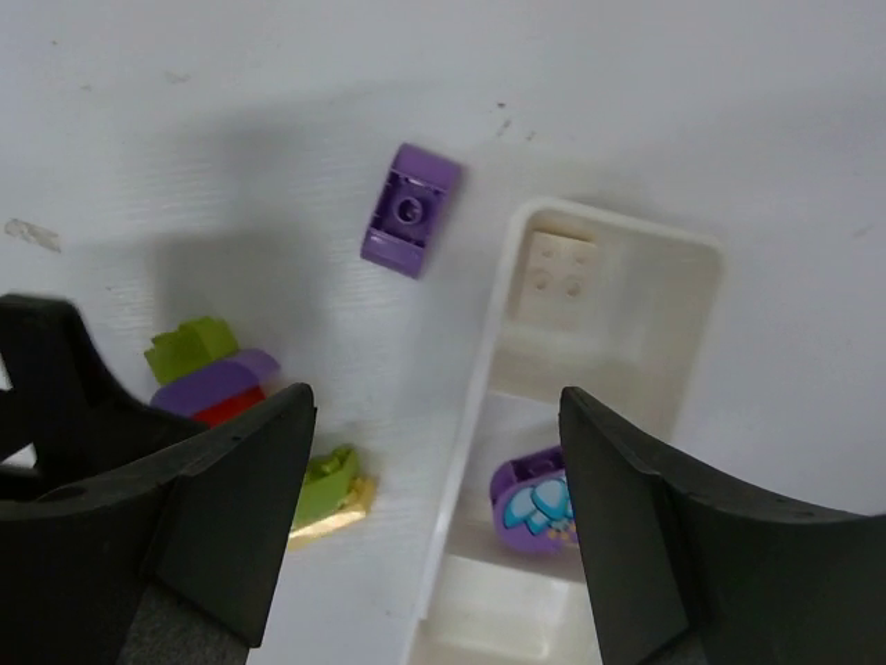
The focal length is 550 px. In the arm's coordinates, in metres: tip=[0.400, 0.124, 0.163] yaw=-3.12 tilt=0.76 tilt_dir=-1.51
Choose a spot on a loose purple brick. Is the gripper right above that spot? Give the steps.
Loose purple brick: pixel (411, 211)
Going straight down, the gripper lands at: (456, 333)
Gap right in the picture ~ -0.022 m
Gap up in the picture ~ 0.062 m
Picture right, in the arm's axes = (cos(yaw), sin(yaw)) = (cos(-3.12), sin(-3.12)) = (-1.000, -0.022)
Picture up, in the arm's axes = (-sin(yaw), cos(yaw)) = (0.022, -1.000)
Move = gap right * picture right + gap up * picture up = -0.022 * (-1.000, -0.022) + 0.062 * (0.022, -1.000) = (0.023, -0.062) m
Target = tip + move = (0.400, 0.124) + (0.023, -0.062) = (0.423, 0.062) m
Distance to move = sqrt(0.023**2 + (-0.062)**2) = 0.066 m
Lined up (within 0.02 m)? 0.066 >= 0.02, so no
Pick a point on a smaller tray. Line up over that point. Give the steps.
Smaller tray: pixel (619, 220)
Going straight down, the gripper lands at: (456, 333)
Gap right in the picture ~ 0.078 m
Gap up in the picture ~ 0.057 m
Picture right, in the arm's axes = (cos(yaw), sin(yaw)) = (cos(-3.12), sin(-3.12)) = (-1.000, -0.022)
Picture up, in the arm's axes = (-sin(yaw), cos(yaw)) = (0.022, -1.000)
Move = gap right * picture right + gap up * picture up = 0.078 * (-1.000, -0.022) + 0.057 * (0.022, -1.000) = (-0.077, -0.059) m
Target = tip + move = (0.400, 0.124) + (-0.077, -0.059) = (0.323, 0.065) m
Distance to move = sqrt((-0.077)**2 + (-0.059)**2) = 0.097 m
Lined up before moving (within 0.02 m)? 0.097 >= 0.02, so no
